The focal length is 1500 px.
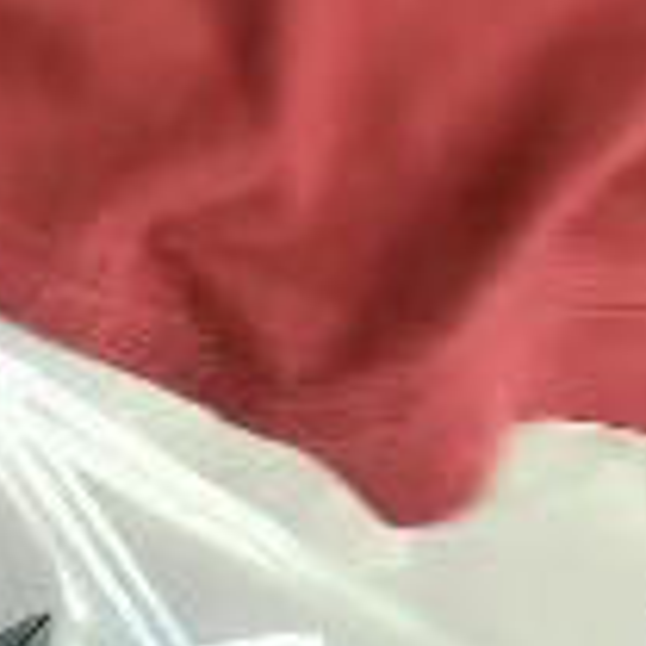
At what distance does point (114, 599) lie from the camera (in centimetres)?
22.4

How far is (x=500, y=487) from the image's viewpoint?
9.85 inches

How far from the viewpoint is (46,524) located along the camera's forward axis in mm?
214

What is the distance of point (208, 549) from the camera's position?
229 mm

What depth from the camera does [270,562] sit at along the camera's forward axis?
23.5cm

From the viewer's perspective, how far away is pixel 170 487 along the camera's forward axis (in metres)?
0.221

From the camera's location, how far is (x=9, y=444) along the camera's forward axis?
0.676ft

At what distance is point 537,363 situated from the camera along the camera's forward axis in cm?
24.2

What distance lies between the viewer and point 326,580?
0.793 ft

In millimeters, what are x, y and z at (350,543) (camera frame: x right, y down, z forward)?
(5, 36, 241)
